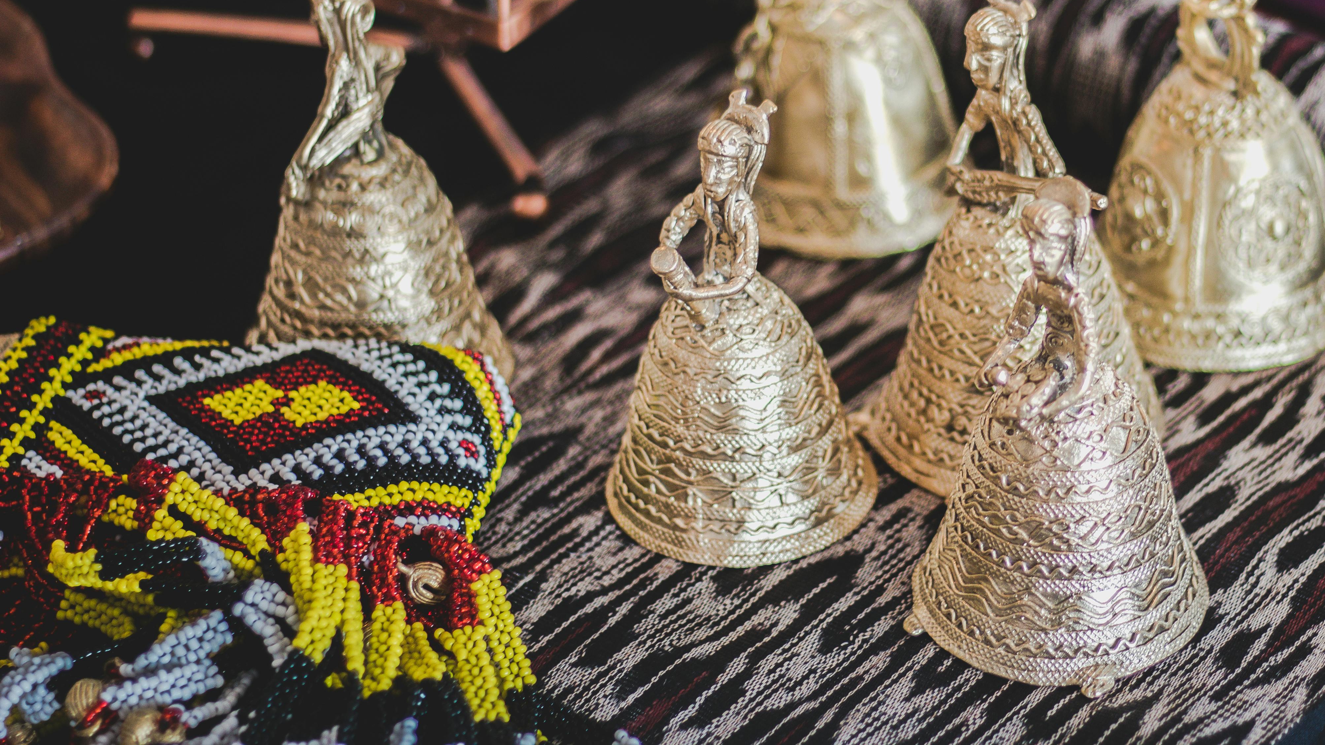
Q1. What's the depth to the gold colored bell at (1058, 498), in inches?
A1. 23.4 inches.

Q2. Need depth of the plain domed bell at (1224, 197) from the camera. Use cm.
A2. 68.3 centimeters.

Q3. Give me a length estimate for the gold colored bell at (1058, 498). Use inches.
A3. 4.2 inches.

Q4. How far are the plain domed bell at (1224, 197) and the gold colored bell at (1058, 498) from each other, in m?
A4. 0.118 meters.

